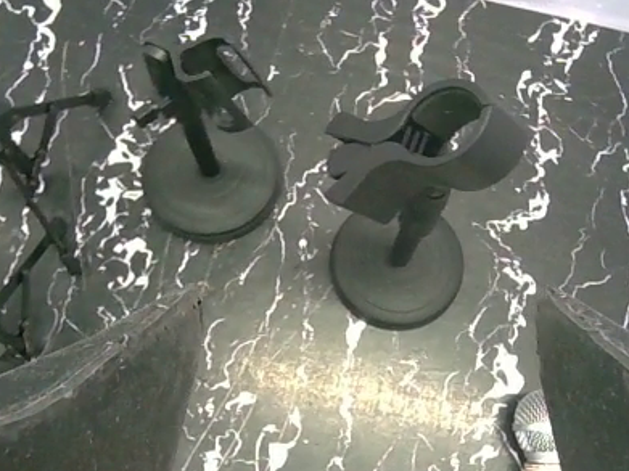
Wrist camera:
Question: Say the depth of the surface at (61, 267). Report lengths in millimeters.
Answer: 524 millimetres

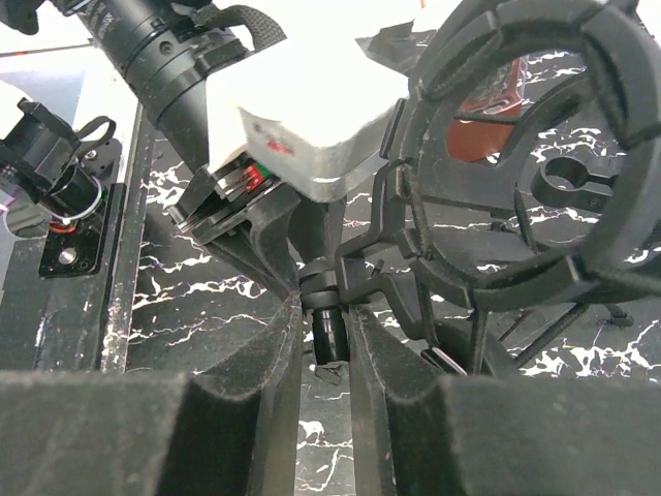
Question: Say the depth of the surface at (69, 215). Report lengths in millimeters.
Answer: 477 millimetres

